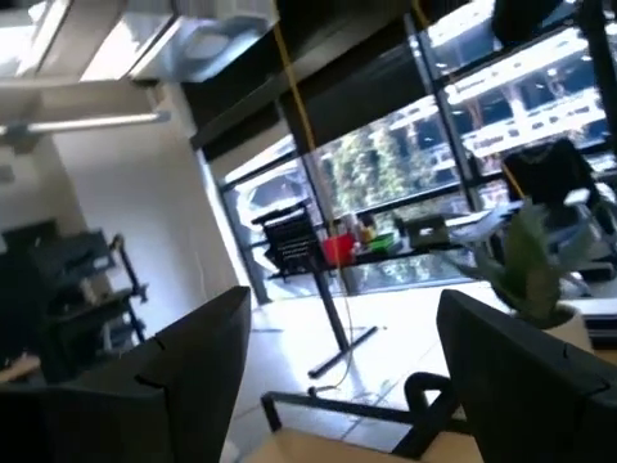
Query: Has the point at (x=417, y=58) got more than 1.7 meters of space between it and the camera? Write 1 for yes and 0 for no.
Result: 1
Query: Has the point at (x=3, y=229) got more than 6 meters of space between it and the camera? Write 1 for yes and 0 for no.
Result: 0
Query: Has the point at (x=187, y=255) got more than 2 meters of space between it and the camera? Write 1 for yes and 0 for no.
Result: 1
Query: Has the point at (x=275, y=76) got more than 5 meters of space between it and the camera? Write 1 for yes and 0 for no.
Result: 0
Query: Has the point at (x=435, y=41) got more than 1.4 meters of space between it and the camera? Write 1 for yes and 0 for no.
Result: 1
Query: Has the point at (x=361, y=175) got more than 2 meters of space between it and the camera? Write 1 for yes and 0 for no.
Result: 1
